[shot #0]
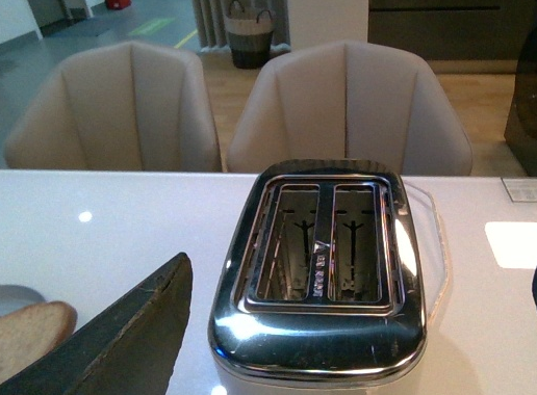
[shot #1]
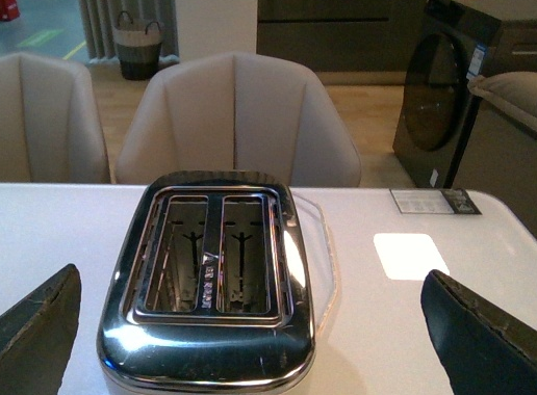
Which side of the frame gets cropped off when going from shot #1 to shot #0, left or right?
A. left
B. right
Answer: B
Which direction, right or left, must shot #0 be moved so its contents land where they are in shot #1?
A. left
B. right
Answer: A
